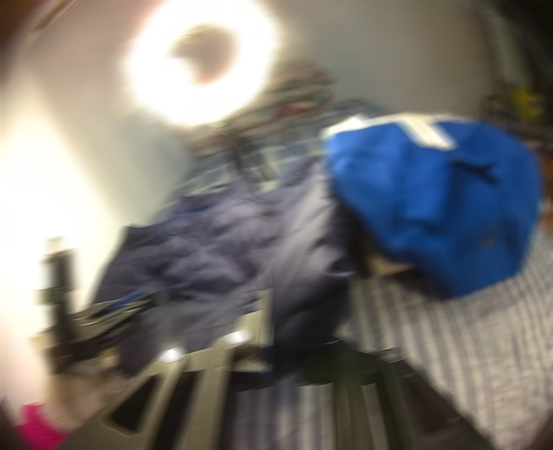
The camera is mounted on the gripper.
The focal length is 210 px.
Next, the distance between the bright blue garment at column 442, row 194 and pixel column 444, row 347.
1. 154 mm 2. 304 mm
1.
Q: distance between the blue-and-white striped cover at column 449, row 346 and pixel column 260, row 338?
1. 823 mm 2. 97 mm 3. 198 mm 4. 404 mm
3.
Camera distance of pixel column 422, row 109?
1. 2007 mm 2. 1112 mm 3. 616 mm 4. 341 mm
2.
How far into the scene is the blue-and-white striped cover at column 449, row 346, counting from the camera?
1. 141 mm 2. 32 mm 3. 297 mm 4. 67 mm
1.
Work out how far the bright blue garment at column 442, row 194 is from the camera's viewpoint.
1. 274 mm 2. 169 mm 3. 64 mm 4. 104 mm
2.
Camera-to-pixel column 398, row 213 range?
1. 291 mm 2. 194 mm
2.
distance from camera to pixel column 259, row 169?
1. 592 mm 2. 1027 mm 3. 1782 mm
1.
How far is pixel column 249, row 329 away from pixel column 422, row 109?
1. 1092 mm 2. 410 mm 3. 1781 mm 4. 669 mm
3.
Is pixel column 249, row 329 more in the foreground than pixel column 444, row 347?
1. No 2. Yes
2.
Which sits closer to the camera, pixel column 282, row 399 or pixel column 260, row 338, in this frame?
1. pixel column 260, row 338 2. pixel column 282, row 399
1.
